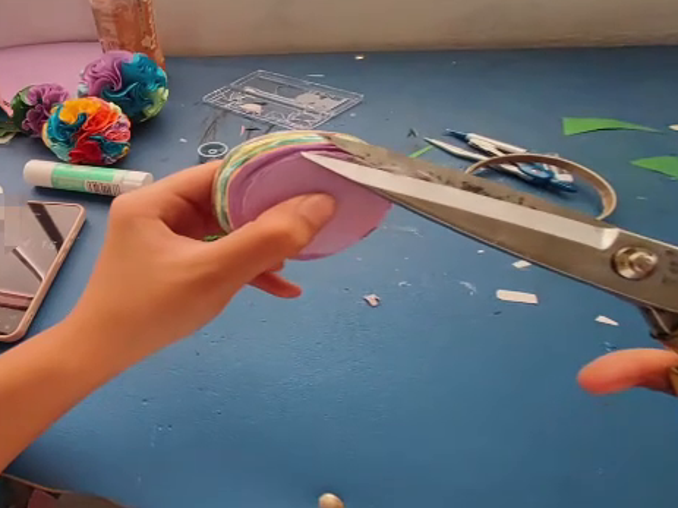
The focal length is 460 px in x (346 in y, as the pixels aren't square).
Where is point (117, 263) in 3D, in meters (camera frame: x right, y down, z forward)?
(-0.074, 0.005, 0.156)

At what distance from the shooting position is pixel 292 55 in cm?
56.7

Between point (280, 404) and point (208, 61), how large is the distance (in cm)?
51.6

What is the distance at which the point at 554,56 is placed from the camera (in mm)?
602

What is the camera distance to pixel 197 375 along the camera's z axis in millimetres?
269

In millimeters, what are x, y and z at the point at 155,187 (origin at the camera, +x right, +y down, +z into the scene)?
(-62, -33, 163)

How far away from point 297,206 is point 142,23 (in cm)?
41.8

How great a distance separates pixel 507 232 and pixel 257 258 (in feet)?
0.235

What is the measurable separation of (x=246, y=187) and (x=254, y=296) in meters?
0.178

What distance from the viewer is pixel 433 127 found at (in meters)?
0.472

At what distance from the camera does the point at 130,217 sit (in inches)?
6.17

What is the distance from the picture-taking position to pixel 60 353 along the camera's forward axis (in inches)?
6.05

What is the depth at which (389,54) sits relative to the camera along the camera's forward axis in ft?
1.895

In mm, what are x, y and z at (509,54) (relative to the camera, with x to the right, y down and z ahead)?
(158, -270, 597)

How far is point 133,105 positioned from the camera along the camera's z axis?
15.34 inches

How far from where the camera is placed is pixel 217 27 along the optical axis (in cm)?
54.2

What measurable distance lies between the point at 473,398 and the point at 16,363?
0.235 meters
